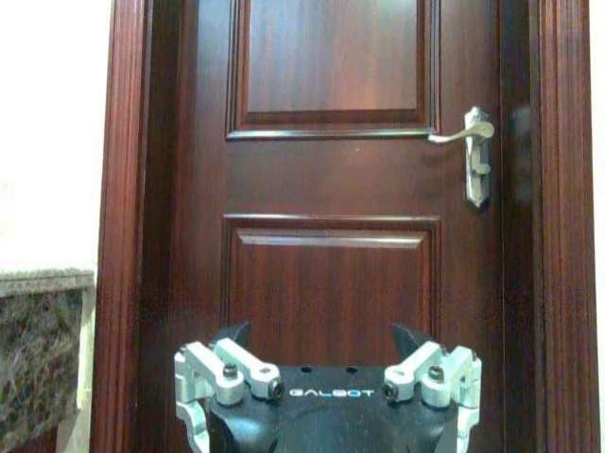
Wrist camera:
Between the surface at column 328, row 56 and the surface at column 587, row 192, the more distant from the lens is the surface at column 328, row 56.
The distance separating the surface at column 328, row 56 and the surface at column 571, row 427 is roughly 661 mm.
Taking depth into account, the surface at column 411, row 103 and the surface at column 587, row 192 are 318 mm apart.
When the surface at column 411, row 103 and the surface at column 61, row 273 are compared by distance to the camera, the closer is the surface at column 61, row 273.
The depth of the surface at column 373, row 31 is 668 mm.
The depth offset of the surface at column 497, row 236 relative to the surface at column 571, row 427 is 139 mm.
